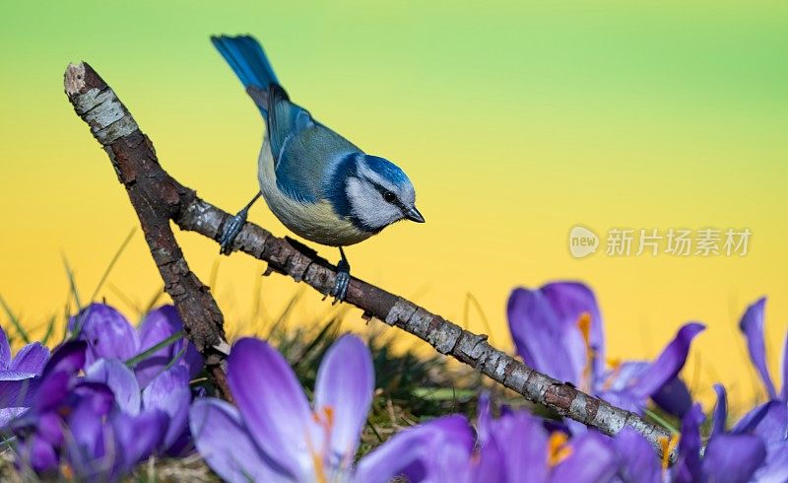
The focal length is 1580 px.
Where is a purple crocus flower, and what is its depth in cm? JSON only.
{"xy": [580, 349], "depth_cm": 60.8}
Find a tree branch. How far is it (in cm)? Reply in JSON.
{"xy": [297, 265], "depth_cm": 58.9}
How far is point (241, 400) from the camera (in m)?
0.467
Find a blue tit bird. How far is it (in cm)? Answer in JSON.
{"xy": [313, 170], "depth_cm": 65.0}
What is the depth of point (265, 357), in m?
0.469
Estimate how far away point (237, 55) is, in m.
0.777
